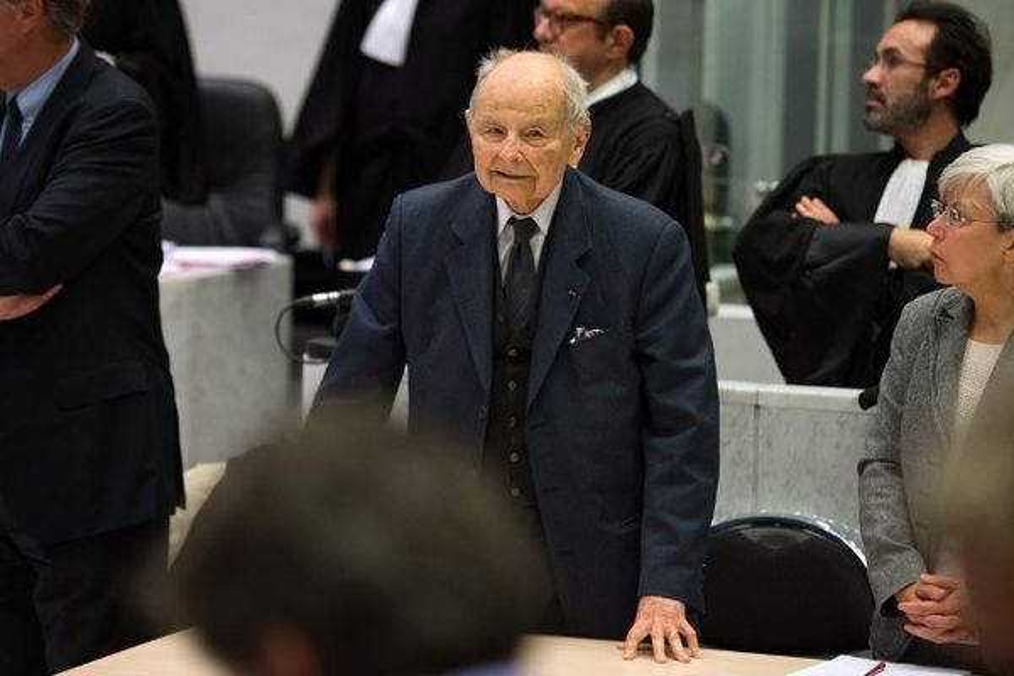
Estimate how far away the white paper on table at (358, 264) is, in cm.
1575.0
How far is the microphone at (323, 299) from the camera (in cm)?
974.2
